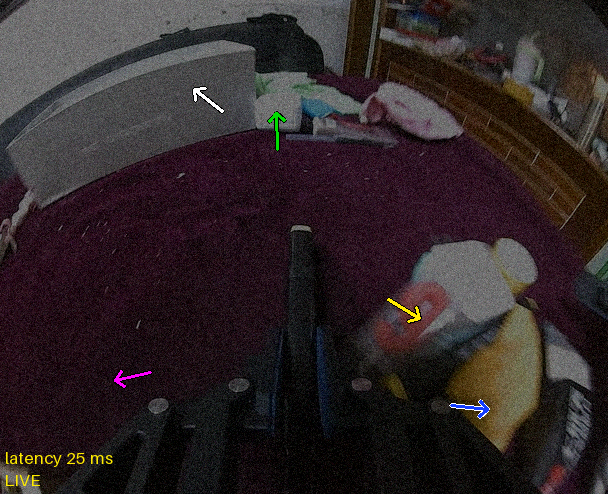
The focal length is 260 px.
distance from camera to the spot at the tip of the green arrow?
25 centimetres
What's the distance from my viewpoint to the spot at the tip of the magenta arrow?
11 centimetres
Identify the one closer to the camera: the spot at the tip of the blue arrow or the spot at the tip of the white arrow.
the spot at the tip of the blue arrow
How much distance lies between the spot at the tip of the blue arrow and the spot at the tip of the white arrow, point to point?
32 centimetres
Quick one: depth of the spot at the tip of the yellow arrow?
11 centimetres
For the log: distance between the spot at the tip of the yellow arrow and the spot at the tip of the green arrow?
24 centimetres
